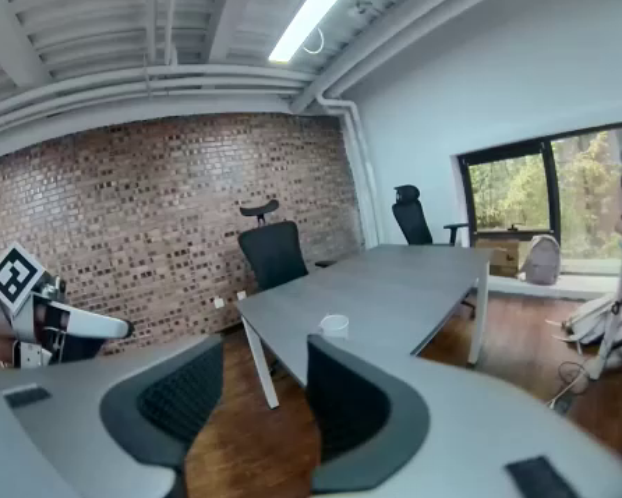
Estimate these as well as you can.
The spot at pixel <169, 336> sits 167 cm from the camera.
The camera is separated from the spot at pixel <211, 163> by 180 cm.
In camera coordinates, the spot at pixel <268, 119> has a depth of 214 cm.
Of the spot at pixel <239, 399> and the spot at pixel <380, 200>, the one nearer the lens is the spot at pixel <239, 399>.
